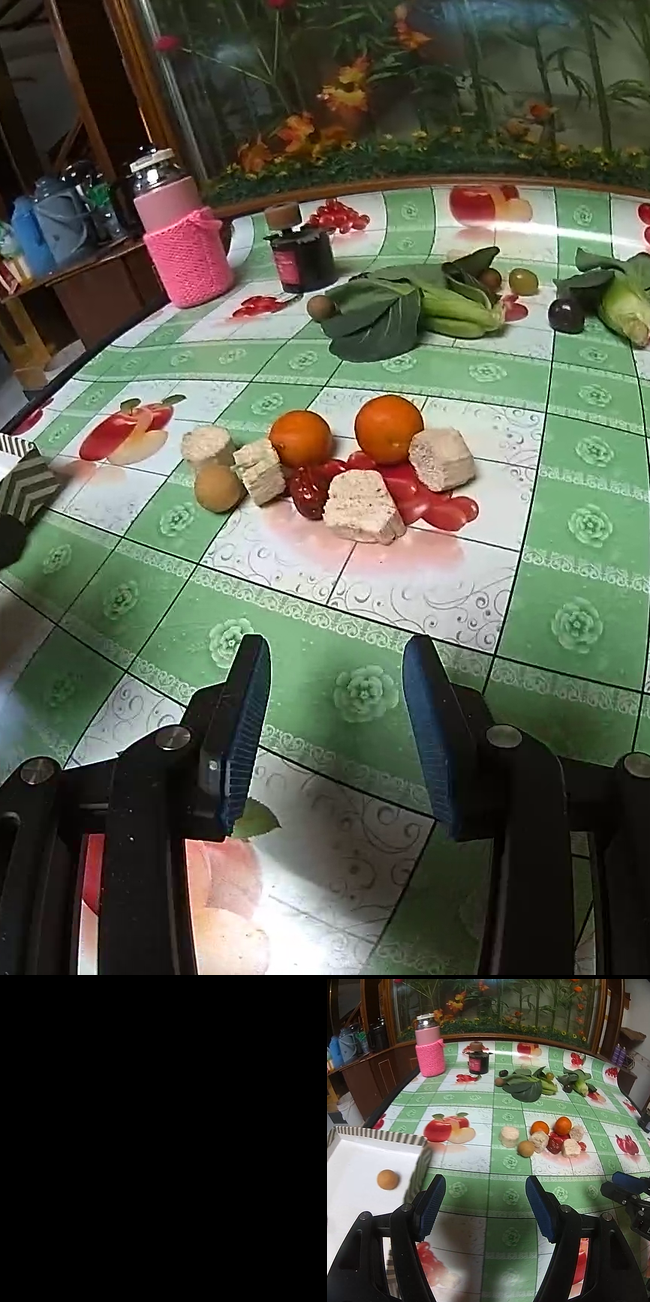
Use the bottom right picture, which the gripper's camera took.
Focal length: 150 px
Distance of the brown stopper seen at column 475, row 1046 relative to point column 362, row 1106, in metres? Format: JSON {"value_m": 1.526}
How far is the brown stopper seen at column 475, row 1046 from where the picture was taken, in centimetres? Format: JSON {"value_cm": 34.8}
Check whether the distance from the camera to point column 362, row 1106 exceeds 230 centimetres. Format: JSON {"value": false}
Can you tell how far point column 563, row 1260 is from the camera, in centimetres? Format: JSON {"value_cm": 4.2}
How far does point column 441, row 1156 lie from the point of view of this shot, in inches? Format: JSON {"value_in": 8.5}
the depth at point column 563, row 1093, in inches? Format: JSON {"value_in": 14.1}
